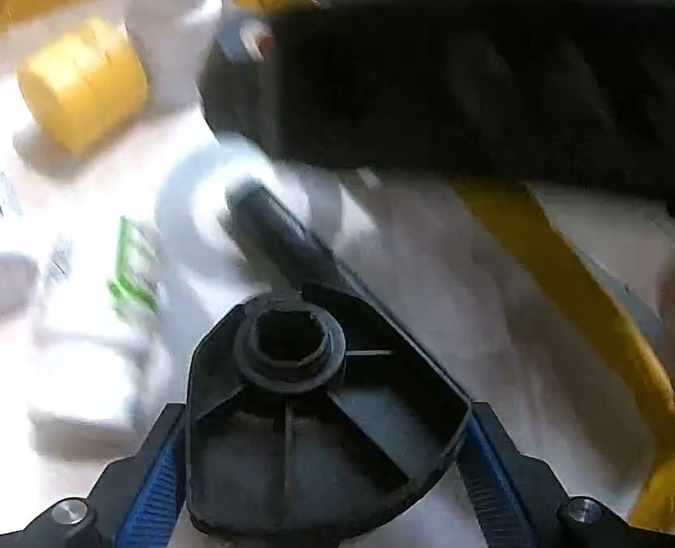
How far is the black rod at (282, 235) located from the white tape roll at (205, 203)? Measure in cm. 3.9 centimeters
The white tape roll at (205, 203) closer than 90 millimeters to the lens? nope
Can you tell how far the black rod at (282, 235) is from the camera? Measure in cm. 15.1 centimeters
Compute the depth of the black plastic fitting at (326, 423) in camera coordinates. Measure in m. 0.110 meters
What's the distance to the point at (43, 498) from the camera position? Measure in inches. 4.5 inches
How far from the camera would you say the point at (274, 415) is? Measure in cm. 11.0 centimeters
